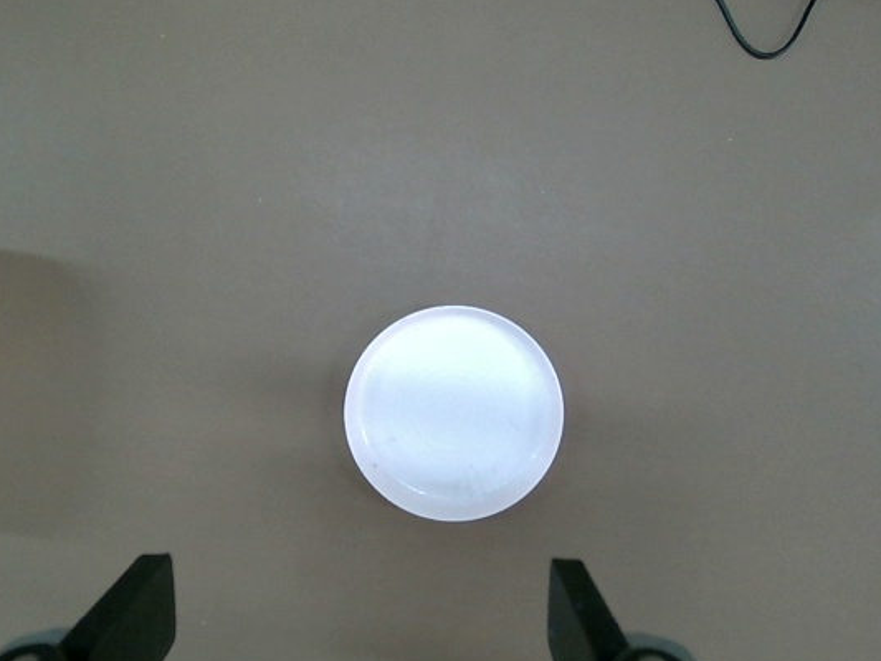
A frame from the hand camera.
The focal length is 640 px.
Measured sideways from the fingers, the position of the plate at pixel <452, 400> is 5.0 centimetres to the right.
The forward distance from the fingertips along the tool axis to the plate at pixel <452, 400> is 38.6 centimetres.
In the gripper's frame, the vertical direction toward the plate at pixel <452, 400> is down.
